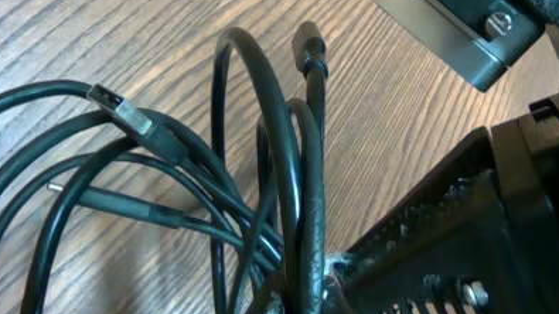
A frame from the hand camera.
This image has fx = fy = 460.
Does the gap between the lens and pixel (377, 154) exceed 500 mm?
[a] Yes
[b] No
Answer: b
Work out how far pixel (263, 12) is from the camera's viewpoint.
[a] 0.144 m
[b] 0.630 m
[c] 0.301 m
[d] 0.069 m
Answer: c
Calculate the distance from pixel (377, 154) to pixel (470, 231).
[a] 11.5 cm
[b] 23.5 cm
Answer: b
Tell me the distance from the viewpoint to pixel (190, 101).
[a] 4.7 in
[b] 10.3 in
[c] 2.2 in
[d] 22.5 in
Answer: b
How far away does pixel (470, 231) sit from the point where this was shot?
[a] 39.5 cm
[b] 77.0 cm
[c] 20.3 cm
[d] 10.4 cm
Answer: d
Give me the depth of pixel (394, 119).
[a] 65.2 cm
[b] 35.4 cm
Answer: b
